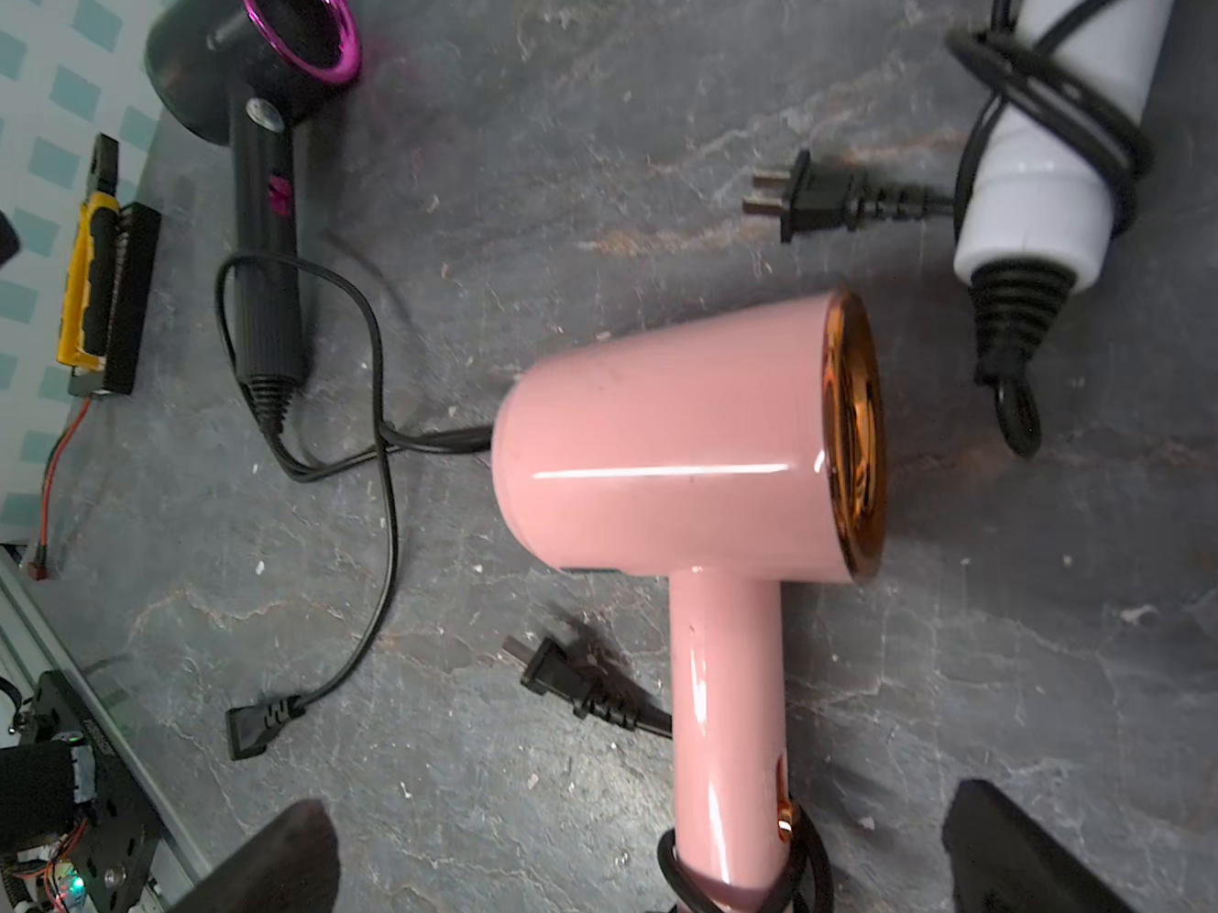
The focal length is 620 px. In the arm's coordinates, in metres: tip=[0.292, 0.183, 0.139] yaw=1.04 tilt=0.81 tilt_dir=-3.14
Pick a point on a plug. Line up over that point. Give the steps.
Plug: at (564, 676)
Going straight down, the gripper lands at: (789, 755)
Error right in the picture ≈ -0.088 m
Error up in the picture ≈ 0.017 m
Picture right, in the arm's axes = (cos(yaw), sin(yaw)) = (cos(1.04), sin(1.04)) = (0.506, 0.862)
Picture up, in the arm's axes = (-sin(yaw), cos(yaw)) = (-0.862, 0.506)
Move = error right · picture right + error up · picture up = -0.088 · (0.506, 0.862) + 0.017 · (-0.862, 0.506) = (-0.059, -0.067) m
Goal = tip + move = (0.292, 0.183) + (-0.059, -0.067) = (0.233, 0.116) m
Length of the move = √((-0.059)² + (-0.067)²) = 0.089 m
Already lined up (within 0.02 m)? 0.089 ≥ 0.02, so no
